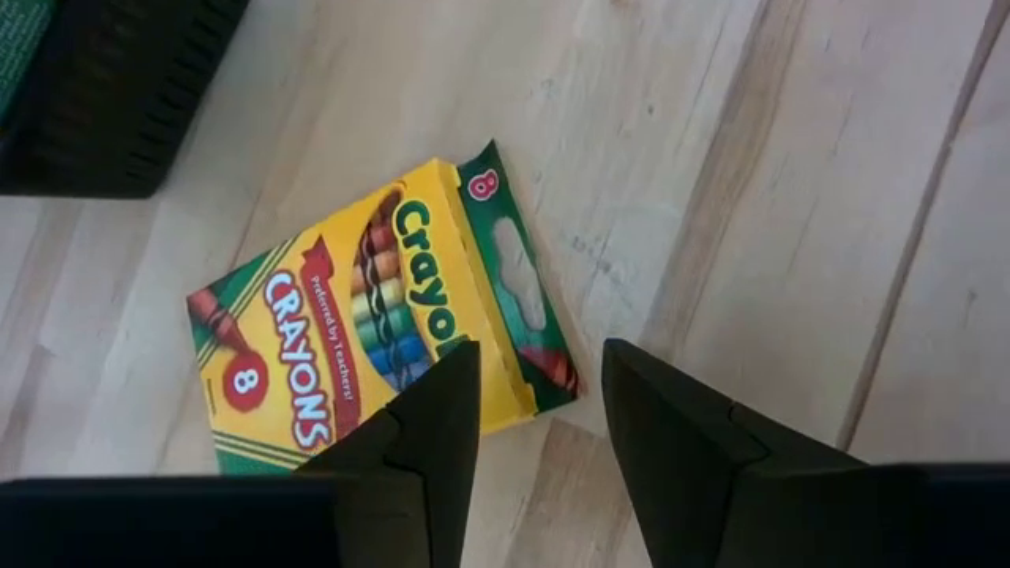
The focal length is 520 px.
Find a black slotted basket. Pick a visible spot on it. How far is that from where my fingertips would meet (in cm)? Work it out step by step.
Where the fingertips would meet: pixel (554, 373), depth ~ 10.9 cm
Black slotted basket: pixel (128, 56), depth ~ 15.3 cm
Ahead = object depth - fingertip depth = 15.3 - 10.9 = 4.4 cm
Right of the fingertips ~ -12.3 cm
Down from the fingertips ~ -8.7 cm
Distance = sqrt(ahead**2 + right**2 + down**2) = sqrt(4.4**2 + (-12.3)**2 + (-8.7)**2) = 15.7 cm
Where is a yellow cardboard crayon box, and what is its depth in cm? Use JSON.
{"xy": [327, 324], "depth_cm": 14.1}
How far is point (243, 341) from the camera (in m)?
0.152
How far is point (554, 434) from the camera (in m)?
0.125
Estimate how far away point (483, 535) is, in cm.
12.9
